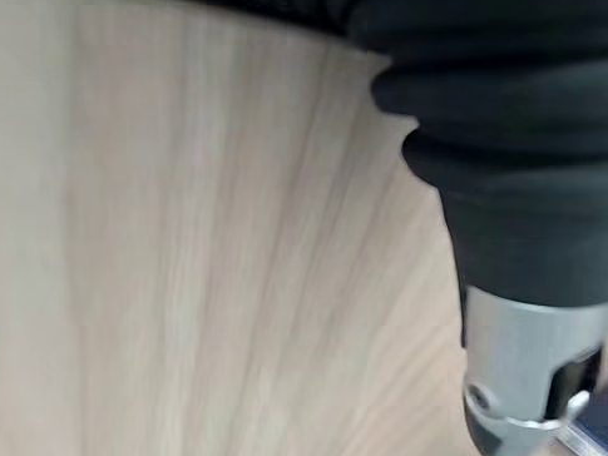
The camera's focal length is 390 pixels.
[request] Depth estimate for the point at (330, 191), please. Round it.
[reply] Approx. 9 centimetres
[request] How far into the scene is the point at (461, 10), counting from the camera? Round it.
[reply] Approx. 5 centimetres
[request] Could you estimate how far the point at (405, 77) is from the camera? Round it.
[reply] Approx. 6 centimetres
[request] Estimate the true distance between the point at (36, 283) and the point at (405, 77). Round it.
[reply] Approx. 7 centimetres
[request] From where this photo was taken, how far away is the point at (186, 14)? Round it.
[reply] Approx. 6 centimetres
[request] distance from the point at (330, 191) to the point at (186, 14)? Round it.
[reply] Approx. 4 centimetres
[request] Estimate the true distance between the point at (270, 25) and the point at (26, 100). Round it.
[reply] Approx. 4 centimetres
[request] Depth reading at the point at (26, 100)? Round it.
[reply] Approx. 5 centimetres
